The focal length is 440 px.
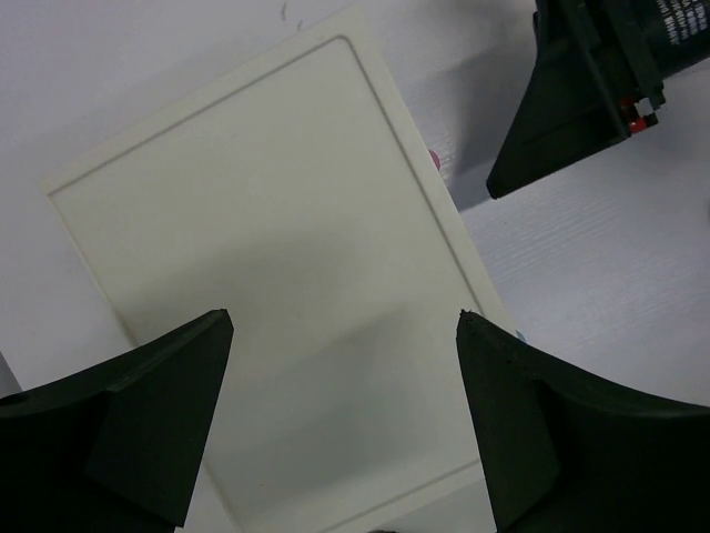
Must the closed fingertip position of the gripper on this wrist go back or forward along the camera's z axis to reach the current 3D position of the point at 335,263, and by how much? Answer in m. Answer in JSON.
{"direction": "forward", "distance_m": 0.056}

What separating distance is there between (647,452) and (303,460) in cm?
19.1

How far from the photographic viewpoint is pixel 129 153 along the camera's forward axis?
0.202m

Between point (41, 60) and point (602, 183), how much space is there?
0.468 m

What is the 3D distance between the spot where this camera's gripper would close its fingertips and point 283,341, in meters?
0.070

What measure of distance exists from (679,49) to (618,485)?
259mm

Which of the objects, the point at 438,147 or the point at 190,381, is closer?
the point at 190,381

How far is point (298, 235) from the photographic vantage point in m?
0.204

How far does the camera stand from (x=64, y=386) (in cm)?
8.3

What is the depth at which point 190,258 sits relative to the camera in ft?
0.678

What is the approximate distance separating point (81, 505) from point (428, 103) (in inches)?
13.41

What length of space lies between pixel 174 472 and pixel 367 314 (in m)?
0.116

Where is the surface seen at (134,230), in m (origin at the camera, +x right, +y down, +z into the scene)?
(-0.107, -0.017, 0.206)

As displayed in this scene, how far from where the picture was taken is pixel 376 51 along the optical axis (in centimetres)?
19.4

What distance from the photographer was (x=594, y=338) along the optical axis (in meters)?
0.366

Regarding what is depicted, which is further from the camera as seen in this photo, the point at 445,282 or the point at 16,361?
the point at 16,361

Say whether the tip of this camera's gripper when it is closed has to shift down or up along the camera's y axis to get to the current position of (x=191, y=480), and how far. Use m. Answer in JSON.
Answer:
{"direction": "down", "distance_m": 0.040}

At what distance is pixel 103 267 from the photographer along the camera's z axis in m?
0.208

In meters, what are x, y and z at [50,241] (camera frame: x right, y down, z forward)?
(-0.262, -0.022, 0.366)

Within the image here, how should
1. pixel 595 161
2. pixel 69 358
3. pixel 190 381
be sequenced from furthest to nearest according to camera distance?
pixel 69 358 > pixel 595 161 > pixel 190 381

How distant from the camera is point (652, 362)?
0.367 metres

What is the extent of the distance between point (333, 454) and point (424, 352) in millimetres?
69

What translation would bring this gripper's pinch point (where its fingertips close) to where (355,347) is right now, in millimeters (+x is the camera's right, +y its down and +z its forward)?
(5, 20, 60)

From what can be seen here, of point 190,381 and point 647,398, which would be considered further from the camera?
point 190,381

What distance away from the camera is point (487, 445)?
0.380 ft

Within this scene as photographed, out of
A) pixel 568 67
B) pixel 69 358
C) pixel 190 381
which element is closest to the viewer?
pixel 190 381

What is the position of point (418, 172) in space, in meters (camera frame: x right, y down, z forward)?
(0.027, -0.043, 0.199)
